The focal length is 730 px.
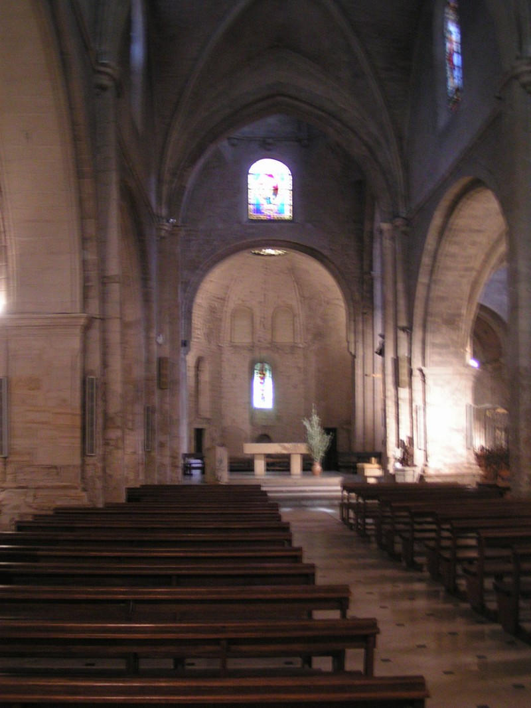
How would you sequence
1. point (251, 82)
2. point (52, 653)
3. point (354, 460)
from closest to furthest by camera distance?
point (52, 653), point (251, 82), point (354, 460)

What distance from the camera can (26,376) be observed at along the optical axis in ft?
35.1

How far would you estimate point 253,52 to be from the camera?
20.1 meters

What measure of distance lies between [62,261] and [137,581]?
672 cm

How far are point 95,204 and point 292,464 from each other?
589 inches

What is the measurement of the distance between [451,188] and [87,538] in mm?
11965

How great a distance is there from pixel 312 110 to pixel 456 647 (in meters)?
17.5

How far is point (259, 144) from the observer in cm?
2727

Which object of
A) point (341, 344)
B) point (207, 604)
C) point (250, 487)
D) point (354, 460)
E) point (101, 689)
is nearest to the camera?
point (101, 689)

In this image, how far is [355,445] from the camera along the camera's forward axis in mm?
26938

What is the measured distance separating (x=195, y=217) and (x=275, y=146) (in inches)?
163

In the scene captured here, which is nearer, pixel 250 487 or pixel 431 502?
pixel 431 502

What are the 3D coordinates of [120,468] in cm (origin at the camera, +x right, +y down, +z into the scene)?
(-229, 181, 1146)

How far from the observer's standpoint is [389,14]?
1809 centimetres

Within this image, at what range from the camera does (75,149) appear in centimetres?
1055

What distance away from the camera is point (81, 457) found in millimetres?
10648

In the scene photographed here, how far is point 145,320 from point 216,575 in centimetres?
1301

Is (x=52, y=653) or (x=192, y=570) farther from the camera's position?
(x=192, y=570)

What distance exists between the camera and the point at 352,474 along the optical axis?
82.5ft

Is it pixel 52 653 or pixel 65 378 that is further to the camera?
pixel 65 378

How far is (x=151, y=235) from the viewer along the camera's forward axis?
61.1ft

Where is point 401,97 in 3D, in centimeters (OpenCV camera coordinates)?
(362, -685, 1938)

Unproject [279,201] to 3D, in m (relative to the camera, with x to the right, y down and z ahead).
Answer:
(0.51, -5.75, 27.38)
